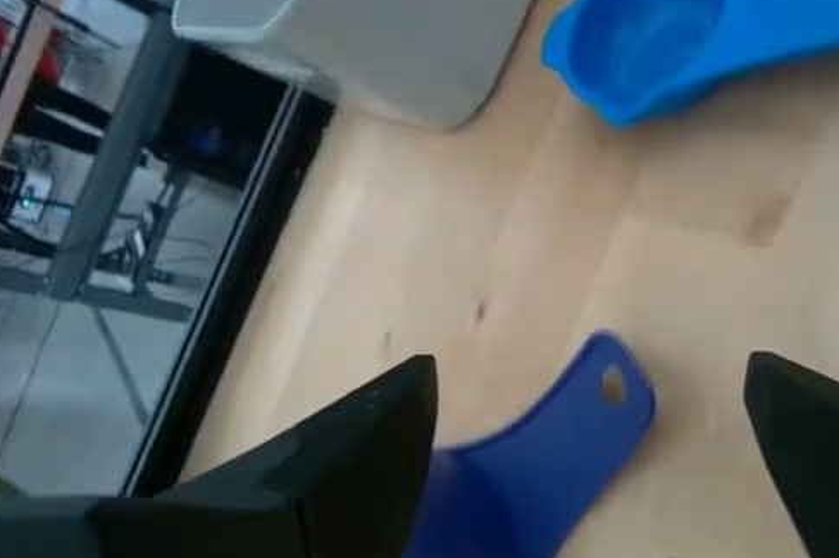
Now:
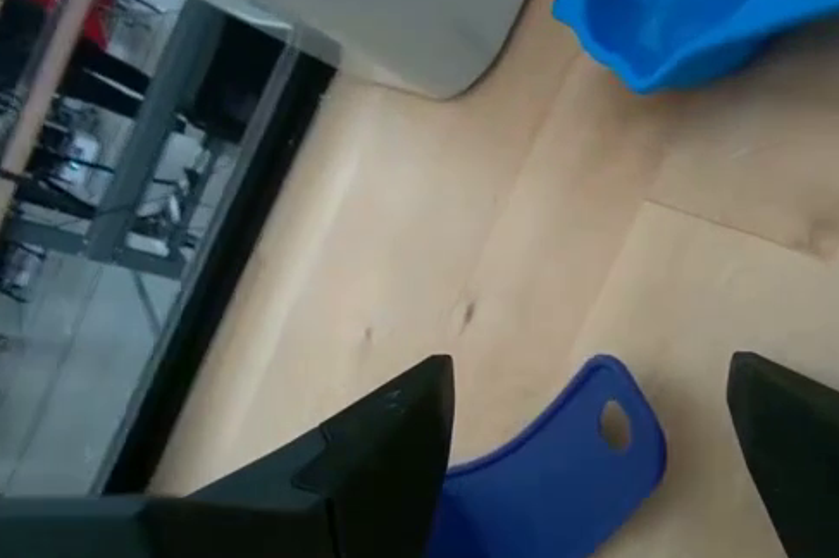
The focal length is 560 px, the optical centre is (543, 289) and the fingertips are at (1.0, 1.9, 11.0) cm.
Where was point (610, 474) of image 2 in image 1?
[608, 426]
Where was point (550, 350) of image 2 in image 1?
[553, 336]
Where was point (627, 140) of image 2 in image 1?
[606, 164]
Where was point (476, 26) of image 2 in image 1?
[473, 68]
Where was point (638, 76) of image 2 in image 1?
[618, 111]
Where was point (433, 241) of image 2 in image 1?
[442, 254]
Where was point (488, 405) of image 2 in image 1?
[502, 385]
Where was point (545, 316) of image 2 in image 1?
[547, 308]
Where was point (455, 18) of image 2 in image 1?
[450, 57]
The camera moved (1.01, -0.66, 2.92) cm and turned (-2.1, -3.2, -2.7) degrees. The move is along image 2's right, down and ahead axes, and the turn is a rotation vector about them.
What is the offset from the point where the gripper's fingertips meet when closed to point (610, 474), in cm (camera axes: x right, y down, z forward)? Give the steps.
In image 1: (608, 426)
Lens distortion: small
With the camera's turn undone = (608, 426) rotated by (2.1, 3.2, 2.7) degrees = (633, 409)
Shift in y = 409 - 474 = -65 px
Pixels from centre = 409 - 289 = 120 px
Depth = (focal length * move down - pixels from centre * move ahead) / shift = (560 * (-0.66) - 120 * 2.92) / (-65) = (-369.6 - 350.4) / (-65) = -720 / (-65) = 11.1 cm
Right of the camera = (x - centre x) * depth / focal length = (610 - 543) * 11.1 / 560 = 1.3 cm
Down from the camera = (y - centre y) * depth / focal length = (474 - 289) * 11.1 / 560 = 3.7 cm
Offset = (right, down, depth) - fingertips = (1.3, 3.7, 11.1) - (1.0, 1.9, 11.0) = (0.3, 1.8, 0.1) cm
Between the fingers? maybe
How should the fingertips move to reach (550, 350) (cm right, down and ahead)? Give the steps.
In image 1: (553, 336)
Lens distortion: small
With the camera's turn undone = (553, 336) rotated by (2.1, 3.2, 2.7) degrees = (583, 317)
Shift in x = 583 - 550 = 33 px
Pixels from centre = 583 - 543 = 40 px
Depth = (focal length * move right - pixels from centre * move ahead) / shift = (560 * 1.01 - 40 * 2.92) / 33 = (565.6 - 116.8) / 33 = 448.8 / 33 = 13.6 cm
Right of the camera = (x - centre x) * depth / focal length = (550 - 543) * 13.6 / 560 = 0.2 cm
Down from the camera = (y - centre y) * depth / focal length = (350 - 289) * 13.6 / 560 = 1.5 cm
Offset = (right, down, depth) - fingertips = (0.2, 1.5, 13.6) - (1.0, 1.9, 11.0) = (-0.8, -0.4, 2.6) cm
Between the fingers? no
